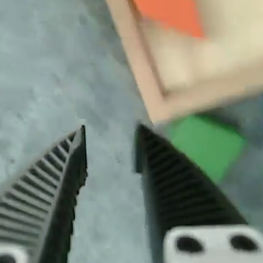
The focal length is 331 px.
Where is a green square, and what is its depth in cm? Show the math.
Position in the image: (206, 143)
Endpoints: (184, 117), (233, 161)
Apparent size = sqrt((233 - 184)^2 + (161 - 117)^2) = 66 px
Real size ≈ 3.8 cm
Depth = focal length * real size / apparent size = 331 * 3.8 / 66 = 19.1 cm
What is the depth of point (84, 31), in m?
0.174
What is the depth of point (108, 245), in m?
0.213
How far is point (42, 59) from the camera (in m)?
0.180
